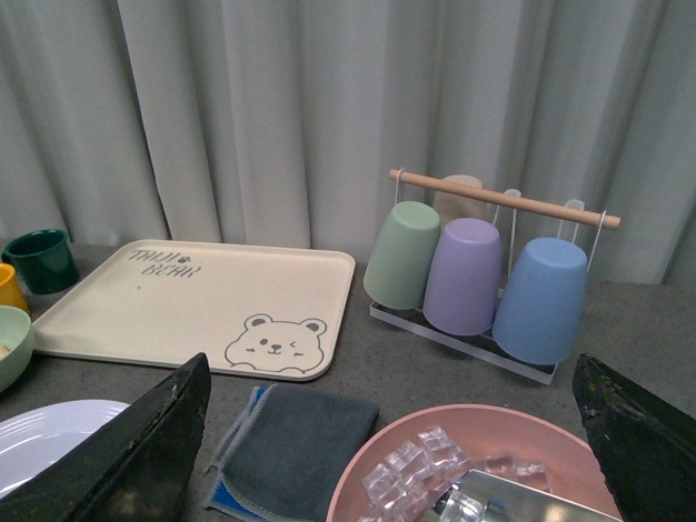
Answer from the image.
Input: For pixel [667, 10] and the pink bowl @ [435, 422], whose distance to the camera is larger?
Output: pixel [667, 10]
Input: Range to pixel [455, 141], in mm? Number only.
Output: 615
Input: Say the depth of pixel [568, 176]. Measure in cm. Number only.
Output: 60.0
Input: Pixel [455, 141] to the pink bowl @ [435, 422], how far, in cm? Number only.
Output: 41.8
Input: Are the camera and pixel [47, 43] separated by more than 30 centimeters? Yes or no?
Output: yes
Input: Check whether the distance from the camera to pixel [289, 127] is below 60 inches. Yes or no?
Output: yes
